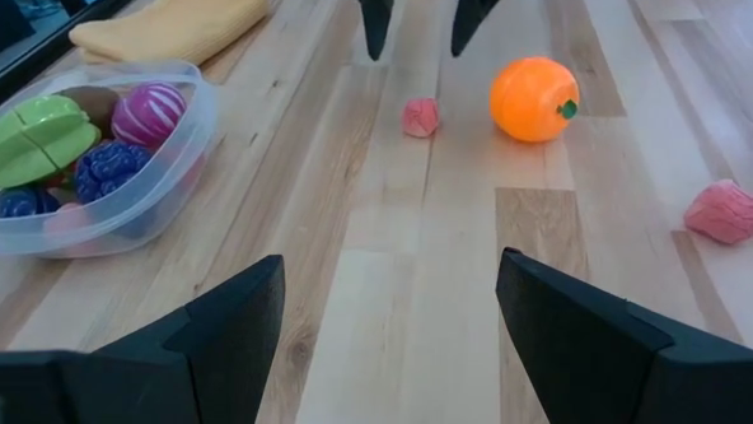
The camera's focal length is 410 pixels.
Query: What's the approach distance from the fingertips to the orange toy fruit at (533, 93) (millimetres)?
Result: 170 mm
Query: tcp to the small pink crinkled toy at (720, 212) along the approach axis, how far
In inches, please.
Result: 3.8 in
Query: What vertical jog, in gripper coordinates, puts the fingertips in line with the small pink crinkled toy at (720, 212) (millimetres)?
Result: 22 mm down
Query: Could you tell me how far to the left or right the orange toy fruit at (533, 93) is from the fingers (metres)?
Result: 0.105 m to the right
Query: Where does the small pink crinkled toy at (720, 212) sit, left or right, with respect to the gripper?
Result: right
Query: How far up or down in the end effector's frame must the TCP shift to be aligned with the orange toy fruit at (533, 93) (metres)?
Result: 0.030 m up
